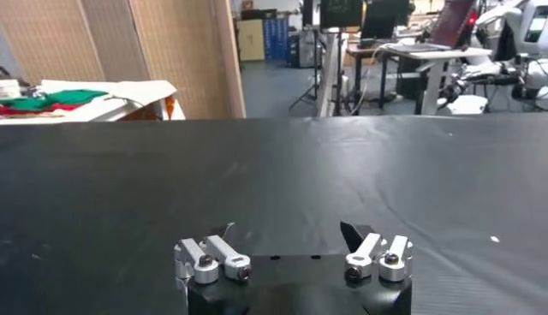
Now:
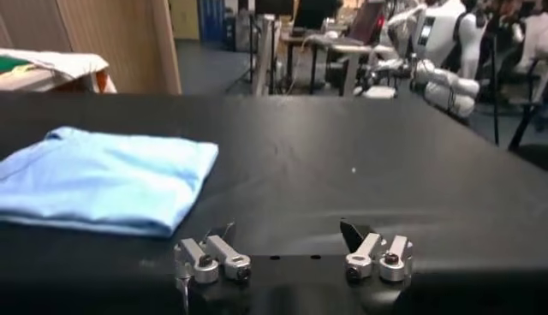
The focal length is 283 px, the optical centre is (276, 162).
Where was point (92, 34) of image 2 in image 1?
[166, 62]
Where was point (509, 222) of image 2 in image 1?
out of view
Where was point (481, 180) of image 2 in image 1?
out of view
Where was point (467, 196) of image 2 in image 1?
out of view
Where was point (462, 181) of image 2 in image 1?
out of view
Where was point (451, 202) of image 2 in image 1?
out of view
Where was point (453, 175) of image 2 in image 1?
out of view
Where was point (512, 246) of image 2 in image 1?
out of view
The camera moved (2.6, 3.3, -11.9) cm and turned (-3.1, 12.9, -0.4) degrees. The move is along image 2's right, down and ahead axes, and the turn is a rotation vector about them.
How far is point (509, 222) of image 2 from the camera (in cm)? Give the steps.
In image 1: out of view, so can't triangulate
Estimated depth ≈ 36.7 cm
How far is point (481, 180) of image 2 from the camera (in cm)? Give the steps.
In image 1: out of view, so can't triangulate
Estimated depth ≈ 46.4 cm
